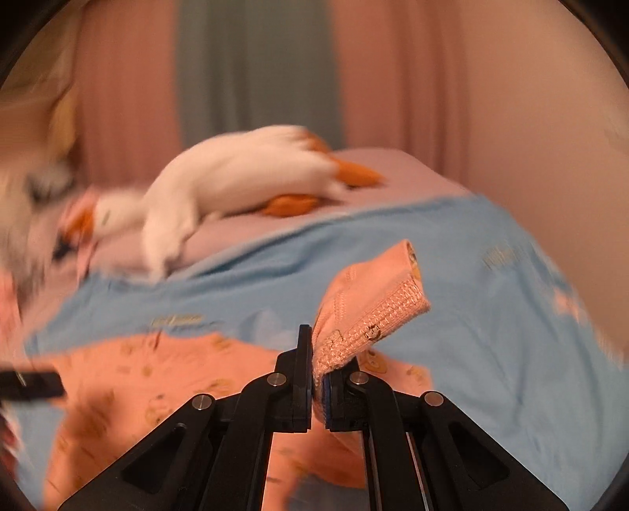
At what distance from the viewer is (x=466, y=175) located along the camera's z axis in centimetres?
112.2

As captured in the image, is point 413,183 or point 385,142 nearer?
point 413,183

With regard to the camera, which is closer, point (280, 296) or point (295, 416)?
point (295, 416)

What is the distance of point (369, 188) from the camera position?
0.650 meters

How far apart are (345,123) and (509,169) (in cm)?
80.5

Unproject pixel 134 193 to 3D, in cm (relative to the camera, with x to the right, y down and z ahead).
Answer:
(-46.4, -20.0, 48.3)

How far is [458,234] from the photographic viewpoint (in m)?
0.438

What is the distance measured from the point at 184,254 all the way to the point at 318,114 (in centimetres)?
91.9

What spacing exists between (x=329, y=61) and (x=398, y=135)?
50.0cm

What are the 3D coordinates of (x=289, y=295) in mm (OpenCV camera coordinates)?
(-39, 39, 387)

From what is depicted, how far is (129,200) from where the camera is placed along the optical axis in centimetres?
46.4

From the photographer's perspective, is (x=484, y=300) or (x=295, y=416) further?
(x=484, y=300)

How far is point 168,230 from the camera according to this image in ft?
1.314

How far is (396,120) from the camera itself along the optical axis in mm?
985

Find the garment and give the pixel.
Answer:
(164, 377)

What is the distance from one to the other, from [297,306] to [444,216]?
0.373 metres

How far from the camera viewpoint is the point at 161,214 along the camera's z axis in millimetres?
418

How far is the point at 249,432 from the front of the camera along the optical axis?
2.11 inches
